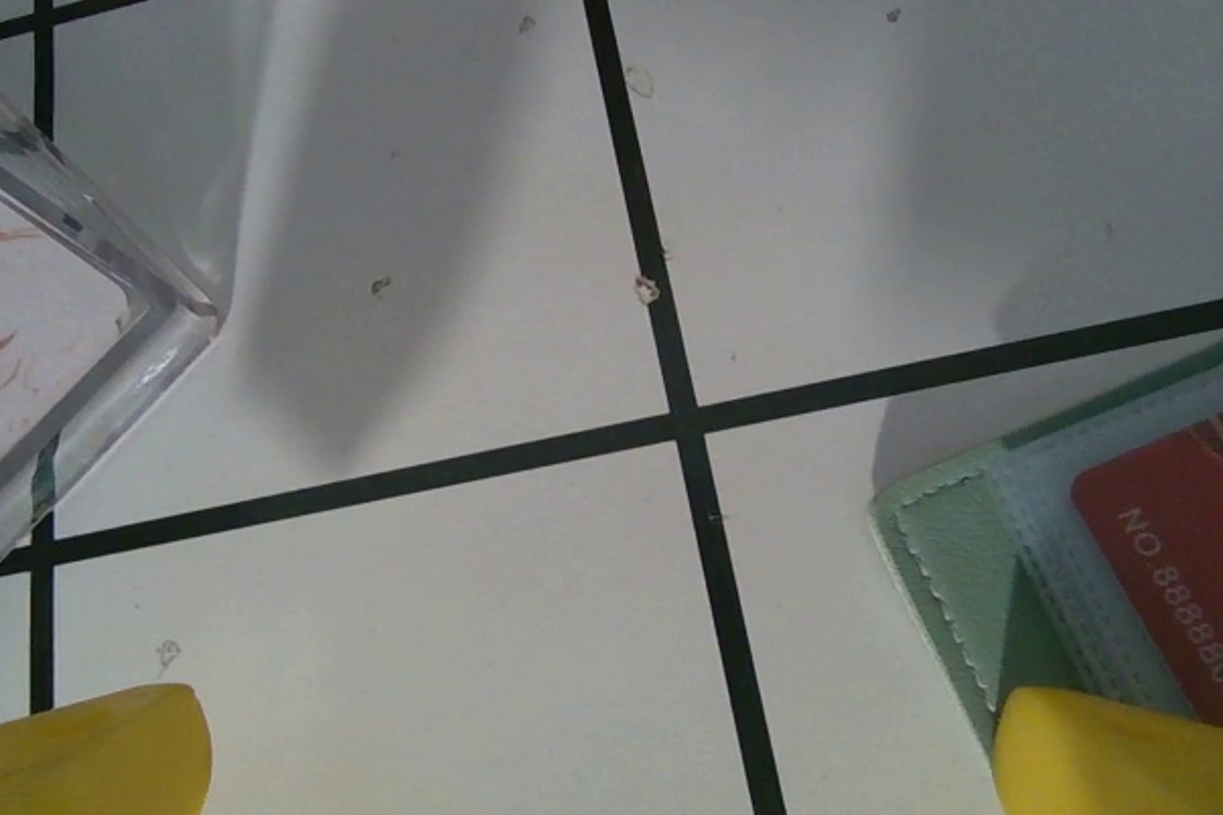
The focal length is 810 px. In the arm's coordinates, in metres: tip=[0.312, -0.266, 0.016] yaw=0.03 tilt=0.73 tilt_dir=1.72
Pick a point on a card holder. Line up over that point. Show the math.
Card holder: at (982, 534)
Going straight down, the gripper lands at: (608, 720)
Offset right in the image ≈ 0.049 m
Offset up in the image ≈ 0.024 m
Image right, in the arm's axes = (cos(yaw), sin(yaw)) = (cos(0.03), sin(0.03)) = (1.000, 0.030)
Image up, in the arm's axes = (-sin(yaw), cos(yaw)) = (-0.030, 1.000)
Move = offset right × image right + offset up × image up = 0.049 × (1.000, 0.030) + 0.024 × (-0.030, 1.000) = (0.048, 0.025) m
Target = tip + move = (0.312, -0.266) + (0.048, 0.025) = (0.360, -0.241) m
Distance to move = √(0.048² + 0.025²) = 0.054 m
Already lined up (within 0.02 m)? 0.054 ≥ 0.02, so no
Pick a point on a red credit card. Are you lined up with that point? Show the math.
Red credit card: at (1157, 507)
Going straight down, the gripper lands at: (608, 720)
Offset right in the image ≈ 0.067 m
Offset up in the image ≈ 0.026 m
Image right, in the arm's axes = (cos(yaw), sin(yaw)) = (cos(0.03), sin(0.03)) = (1.000, 0.030)
Image up, in the arm's axes = (-sin(yaw), cos(yaw)) = (-0.030, 1.000)
Move = offset right × image right + offset up × image up = 0.067 × (1.000, 0.030) + 0.026 × (-0.030, 1.000) = (0.066, 0.028) m
Target = tip + move = (0.312, -0.266) + (0.066, 0.028) = (0.378, -0.238) m
Distance to move = √(0.066² + 0.028²) = 0.072 m
Lined up (within 0.02 m)? 0.072 ≥ 0.02, so no
